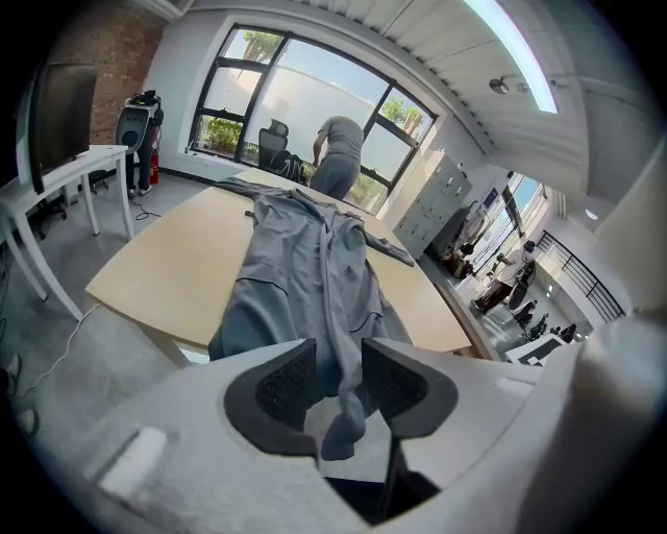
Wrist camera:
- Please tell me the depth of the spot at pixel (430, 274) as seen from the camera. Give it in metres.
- approx. 2.690 m
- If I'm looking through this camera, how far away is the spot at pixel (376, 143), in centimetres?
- approx. 206.9 cm
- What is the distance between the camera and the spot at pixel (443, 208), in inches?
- approx. 82.1 in
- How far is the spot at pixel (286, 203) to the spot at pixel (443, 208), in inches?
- approx. 98.0 in
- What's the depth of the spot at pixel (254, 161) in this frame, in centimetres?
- approx. 202.9 cm
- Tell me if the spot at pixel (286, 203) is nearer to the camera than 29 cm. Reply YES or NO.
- NO
